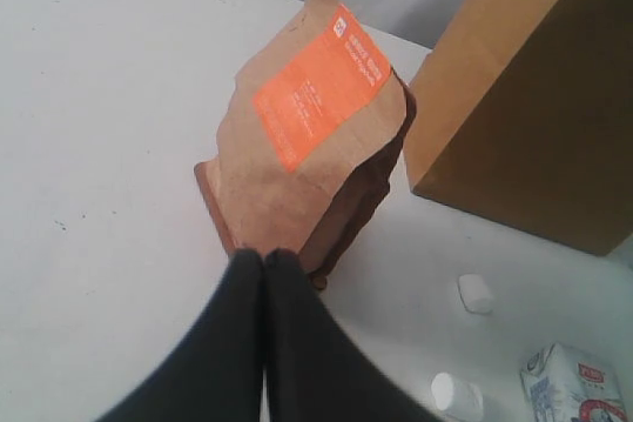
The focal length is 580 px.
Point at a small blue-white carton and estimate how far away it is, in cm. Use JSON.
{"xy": [573, 399], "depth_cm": 37.1}
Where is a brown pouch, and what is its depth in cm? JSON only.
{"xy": [310, 153], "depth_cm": 33.1}
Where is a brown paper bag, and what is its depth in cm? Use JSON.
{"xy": [538, 80], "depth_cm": 42.1}
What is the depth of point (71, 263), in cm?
35.1
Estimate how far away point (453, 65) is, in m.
0.49
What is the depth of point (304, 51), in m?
0.36
